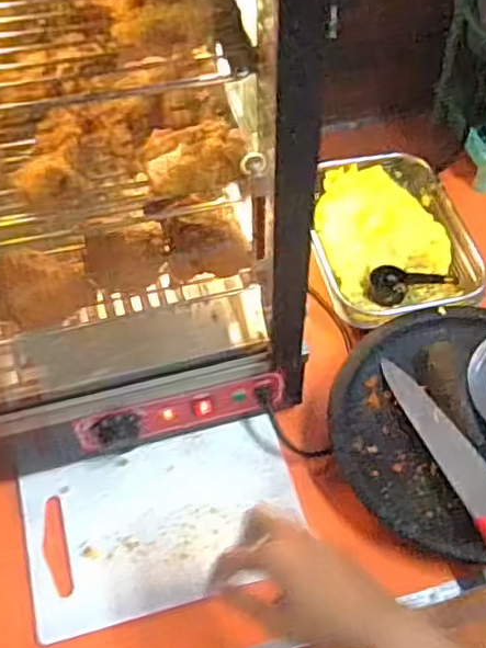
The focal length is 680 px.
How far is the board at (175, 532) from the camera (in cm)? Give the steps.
Endpoints: (27, 565), (297, 495)
True size ~ 31.4 cm
Apparent size = sqrt((297 - 27)**2 + (565 - 495)**2) = 279 px
Depth = focal length * true size / apparent size = 680 * 31.4 / 279 = 76.5 cm
